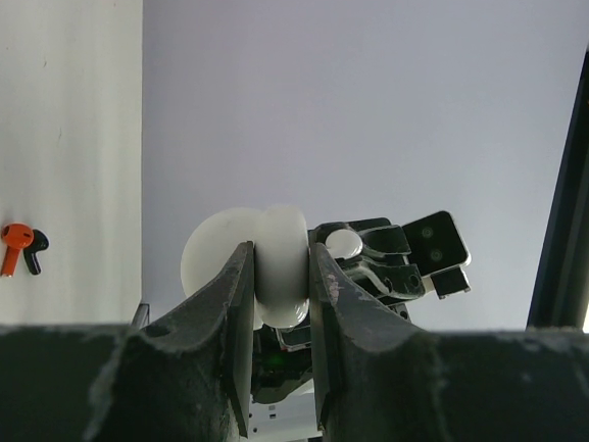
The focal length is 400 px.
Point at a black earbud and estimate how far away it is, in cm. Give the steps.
Location: (36, 247)
Edges: (29, 270), (40, 231)
Size in pixels = √((40 - 29)² + (270 - 231)²) = 41 px
Physical size ≈ 2.8 cm
Depth = focal length · physical size / size in pixels = 400 · 2.8 / 41 = 27.3 cm
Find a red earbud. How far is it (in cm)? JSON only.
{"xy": [14, 241], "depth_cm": 23.6}
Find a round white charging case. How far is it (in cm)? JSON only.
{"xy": [210, 254], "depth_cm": 15.7}
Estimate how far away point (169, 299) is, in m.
0.810
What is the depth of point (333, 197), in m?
0.819
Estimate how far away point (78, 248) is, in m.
0.372
